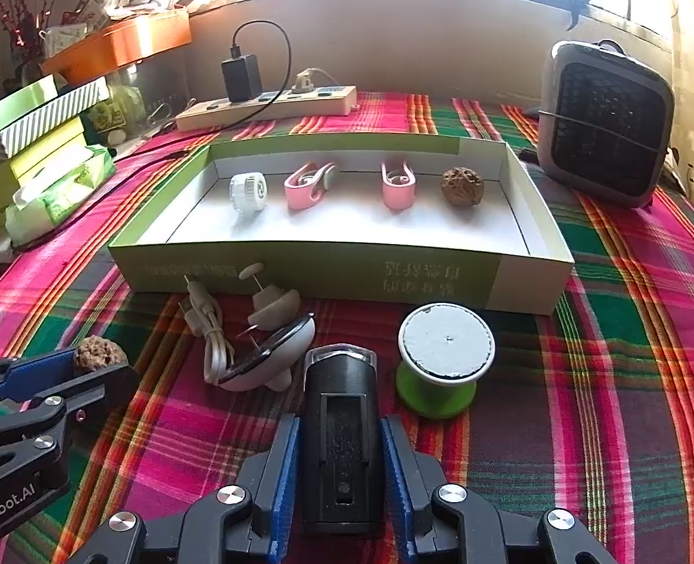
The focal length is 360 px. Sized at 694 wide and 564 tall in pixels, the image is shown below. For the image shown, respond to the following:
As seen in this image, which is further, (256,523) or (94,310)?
(94,310)

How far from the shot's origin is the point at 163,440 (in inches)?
4.98

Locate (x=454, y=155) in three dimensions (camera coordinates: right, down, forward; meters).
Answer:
(0.081, -0.098, 0.258)

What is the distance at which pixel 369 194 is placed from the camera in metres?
0.25

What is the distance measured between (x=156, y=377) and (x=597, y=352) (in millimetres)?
215

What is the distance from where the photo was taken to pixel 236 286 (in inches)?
7.07

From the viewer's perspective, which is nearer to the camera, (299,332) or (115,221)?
(299,332)

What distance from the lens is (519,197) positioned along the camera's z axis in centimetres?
21.9

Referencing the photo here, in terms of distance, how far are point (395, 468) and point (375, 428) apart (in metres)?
0.02

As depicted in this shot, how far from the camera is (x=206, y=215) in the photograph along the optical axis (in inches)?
9.93

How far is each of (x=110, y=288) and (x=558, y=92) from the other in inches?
14.22

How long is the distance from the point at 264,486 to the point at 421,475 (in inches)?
1.55

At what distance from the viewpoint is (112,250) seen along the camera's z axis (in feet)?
0.57

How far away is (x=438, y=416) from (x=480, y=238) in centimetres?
12.4

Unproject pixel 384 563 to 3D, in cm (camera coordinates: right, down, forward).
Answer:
(1.3, 8.9, 9.0)

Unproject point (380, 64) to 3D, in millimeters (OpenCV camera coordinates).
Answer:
(58, -374, 539)

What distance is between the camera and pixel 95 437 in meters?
0.13

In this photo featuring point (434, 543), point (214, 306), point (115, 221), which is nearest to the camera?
point (434, 543)

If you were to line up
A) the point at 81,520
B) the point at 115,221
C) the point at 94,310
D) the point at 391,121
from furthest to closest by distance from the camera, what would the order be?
1. the point at 391,121
2. the point at 115,221
3. the point at 94,310
4. the point at 81,520

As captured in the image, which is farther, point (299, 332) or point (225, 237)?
point (225, 237)

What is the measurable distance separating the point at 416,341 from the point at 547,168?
24.8 cm

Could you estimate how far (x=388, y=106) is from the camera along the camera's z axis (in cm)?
45.3

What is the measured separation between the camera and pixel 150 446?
0.408 feet
